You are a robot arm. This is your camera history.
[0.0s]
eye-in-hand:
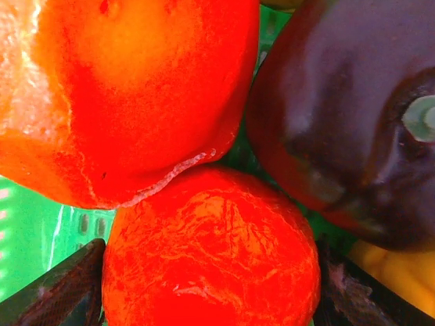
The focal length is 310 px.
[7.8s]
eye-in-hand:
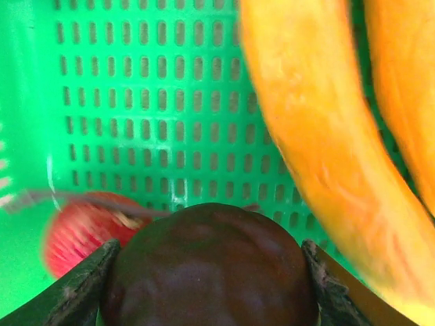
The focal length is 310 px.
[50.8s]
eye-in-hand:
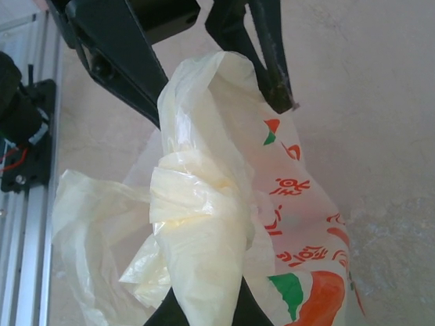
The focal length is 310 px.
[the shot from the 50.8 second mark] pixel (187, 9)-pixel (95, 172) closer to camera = Pixel (187, 9)
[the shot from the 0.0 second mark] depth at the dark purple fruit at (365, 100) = 51 millimetres
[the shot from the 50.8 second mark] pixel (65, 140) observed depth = 457 millimetres
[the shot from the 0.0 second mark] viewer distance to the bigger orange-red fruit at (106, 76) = 45 millimetres
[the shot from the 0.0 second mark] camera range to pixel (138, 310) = 64 millimetres
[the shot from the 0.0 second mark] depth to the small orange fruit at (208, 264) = 63 millimetres
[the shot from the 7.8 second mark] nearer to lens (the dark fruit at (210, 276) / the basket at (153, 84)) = The dark fruit
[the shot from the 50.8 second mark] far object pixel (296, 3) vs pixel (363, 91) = Pixel (296, 3)
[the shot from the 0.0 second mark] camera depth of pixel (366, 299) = 66 millimetres
